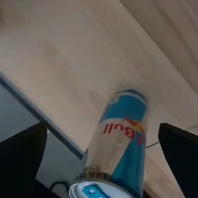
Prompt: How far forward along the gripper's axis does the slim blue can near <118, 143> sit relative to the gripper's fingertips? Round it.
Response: 3 cm

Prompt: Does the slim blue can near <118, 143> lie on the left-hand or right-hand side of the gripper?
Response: right

